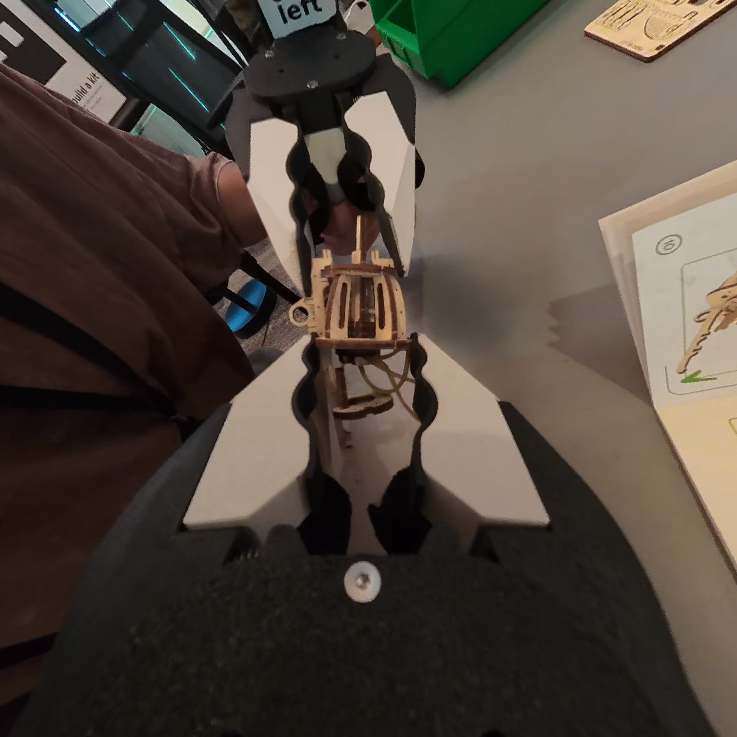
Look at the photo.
Question: am i right that the wooden model seen at (359, 307) is further from camera than the wooden parts sheet seen at (658, 23)
Answer: no

Question: Is the surface at (127, 0) less than 200cm out from the lens?
Answer: yes

Question: Work out how far the wooden parts sheet seen at (658, 23) is from the wooden model seen at (359, 307). Give it in cm. Answer in a sentence.
Answer: My estimate is 31.9cm.

Question: How far is the green bin seen at (438, 40) from me, looking through this camera? Give it in cm. Answer in a sentence.
Answer: The camera is 31.2cm from the green bin seen at (438, 40).

Question: What's the z-distance of the surface at (513, 160) from the camera? Give it in cm. Tell me briefly.
Answer: Roughly 25.5cm.

Question: Would you say the surface at (567, 413) lies more than 7cm from where the camera is?
Answer: yes

Question: Length of the straight line joining the surface at (190, 160) and the green bin seen at (438, 40)? Give it in cm. Tell me briefly.
Answer: approx 28.5cm

